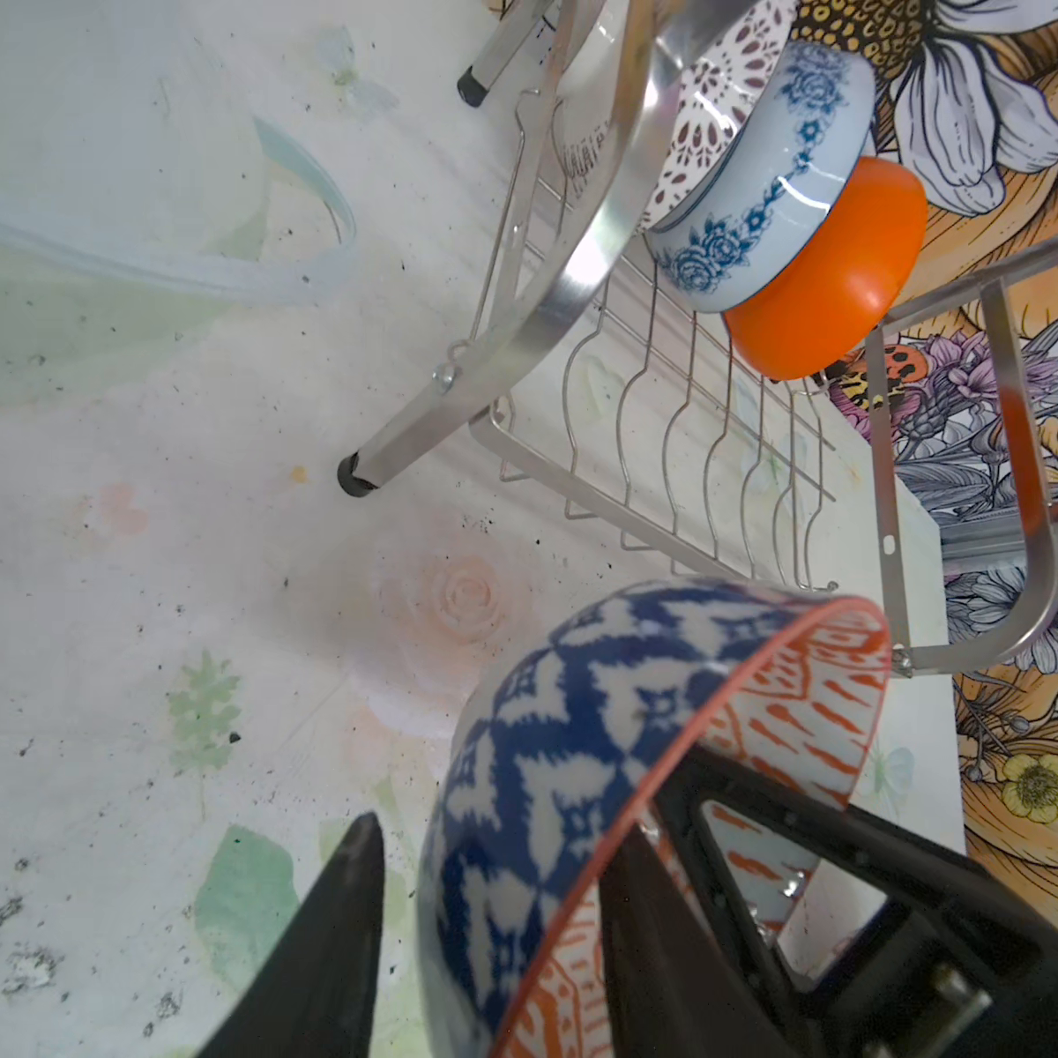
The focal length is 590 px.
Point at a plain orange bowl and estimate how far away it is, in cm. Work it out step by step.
Position in the image: (801, 324)
Opposite edges: (805, 246), (884, 316)
Apparent size = sqrt((884 - 805)**2 + (316 - 246)**2) = 106 px
Real size ~ 4.8 cm
Distance from the camera = focal length * real size / apparent size = 590 * 4.8 / 106 = 26.7 cm
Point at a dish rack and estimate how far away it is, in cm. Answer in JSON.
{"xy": [713, 494], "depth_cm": 39.9}
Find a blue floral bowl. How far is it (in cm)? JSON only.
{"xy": [748, 218], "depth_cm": 25.5}
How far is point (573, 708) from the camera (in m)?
0.082
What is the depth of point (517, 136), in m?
0.350
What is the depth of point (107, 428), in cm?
19.2
